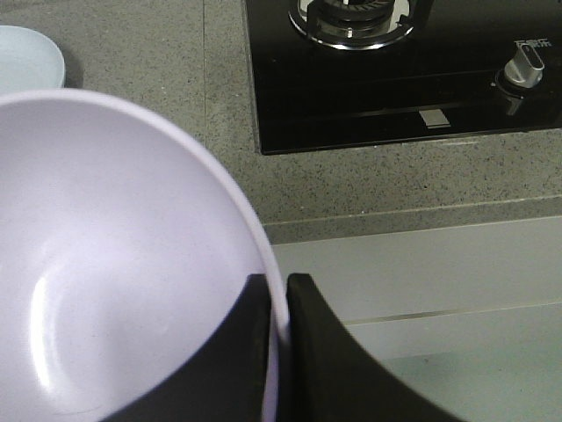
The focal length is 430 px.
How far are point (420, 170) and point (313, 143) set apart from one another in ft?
0.392

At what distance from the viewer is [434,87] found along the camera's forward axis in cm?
54.5

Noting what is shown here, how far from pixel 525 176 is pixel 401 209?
145mm

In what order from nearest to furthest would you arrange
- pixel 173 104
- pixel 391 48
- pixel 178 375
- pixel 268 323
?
pixel 178 375, pixel 268 323, pixel 173 104, pixel 391 48

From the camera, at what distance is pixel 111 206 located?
0.526 feet

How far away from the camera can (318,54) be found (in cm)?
58.2

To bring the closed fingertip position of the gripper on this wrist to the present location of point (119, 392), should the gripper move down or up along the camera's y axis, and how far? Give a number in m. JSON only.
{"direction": "down", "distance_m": 0.039}

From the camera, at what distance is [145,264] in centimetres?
16.1

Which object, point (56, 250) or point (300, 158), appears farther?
point (300, 158)

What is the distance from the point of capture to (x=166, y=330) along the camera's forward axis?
156 millimetres

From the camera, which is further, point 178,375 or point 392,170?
point 392,170

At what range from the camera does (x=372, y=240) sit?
1.585 ft

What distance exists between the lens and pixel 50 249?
0.537 feet

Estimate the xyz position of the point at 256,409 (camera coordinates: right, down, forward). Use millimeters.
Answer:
(-3, 30, 61)

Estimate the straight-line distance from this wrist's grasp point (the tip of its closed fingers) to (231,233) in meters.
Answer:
0.036

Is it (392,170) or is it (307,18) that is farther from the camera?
(307,18)

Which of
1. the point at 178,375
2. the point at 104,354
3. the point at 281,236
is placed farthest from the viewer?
the point at 281,236

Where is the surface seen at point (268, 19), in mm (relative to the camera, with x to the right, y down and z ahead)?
(-18, -255, 630)

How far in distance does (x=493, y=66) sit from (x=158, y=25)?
18.05 inches

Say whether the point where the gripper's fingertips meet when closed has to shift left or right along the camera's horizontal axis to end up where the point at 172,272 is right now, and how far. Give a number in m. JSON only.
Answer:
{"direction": "left", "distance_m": 0.039}

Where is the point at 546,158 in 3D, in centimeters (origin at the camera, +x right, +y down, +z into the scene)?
(29.1, -4.2, 48.2)

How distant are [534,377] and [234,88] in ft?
3.354

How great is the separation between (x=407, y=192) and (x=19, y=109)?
391 millimetres

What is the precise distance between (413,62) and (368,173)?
0.197 meters

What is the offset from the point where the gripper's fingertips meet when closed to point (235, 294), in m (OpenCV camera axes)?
(-0.016, 0.003, 0.029)

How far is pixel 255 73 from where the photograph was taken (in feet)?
1.836

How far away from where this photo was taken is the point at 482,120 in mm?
512
